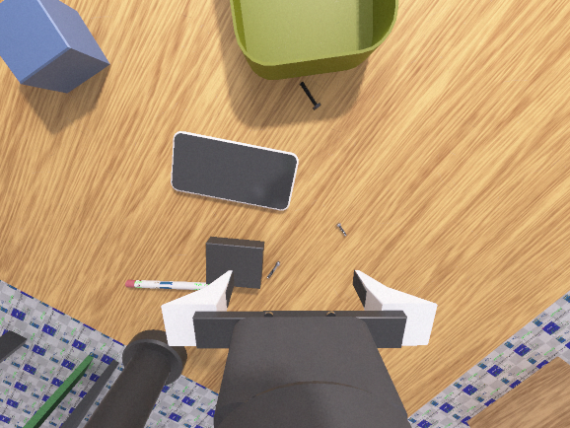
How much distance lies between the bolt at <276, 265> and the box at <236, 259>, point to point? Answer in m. 0.054
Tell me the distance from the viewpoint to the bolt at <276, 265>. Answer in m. 0.312
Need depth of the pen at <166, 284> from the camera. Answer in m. 0.318
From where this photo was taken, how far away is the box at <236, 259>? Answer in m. 0.292
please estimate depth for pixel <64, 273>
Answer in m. 0.324
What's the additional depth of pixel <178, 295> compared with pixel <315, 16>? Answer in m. 0.106
